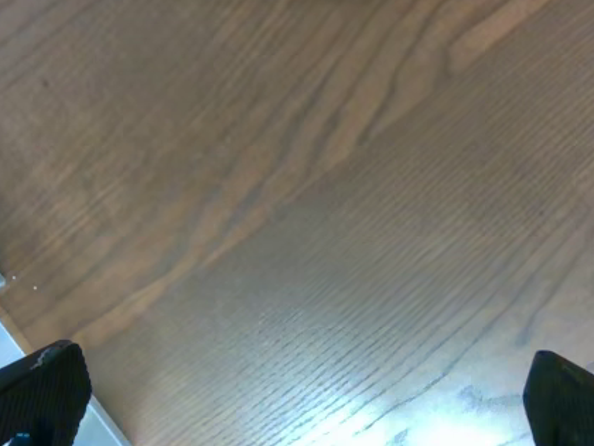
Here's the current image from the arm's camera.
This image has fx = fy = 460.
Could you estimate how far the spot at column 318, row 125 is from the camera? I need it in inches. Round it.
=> 12 inches
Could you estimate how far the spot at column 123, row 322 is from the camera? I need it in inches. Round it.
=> 13 inches
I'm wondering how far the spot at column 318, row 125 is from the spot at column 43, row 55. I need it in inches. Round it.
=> 8 inches
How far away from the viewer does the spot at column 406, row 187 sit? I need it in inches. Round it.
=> 12 inches
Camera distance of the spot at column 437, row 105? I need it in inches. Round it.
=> 12 inches
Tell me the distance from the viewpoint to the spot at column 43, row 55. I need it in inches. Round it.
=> 13 inches
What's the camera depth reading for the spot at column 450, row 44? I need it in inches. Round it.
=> 12 inches
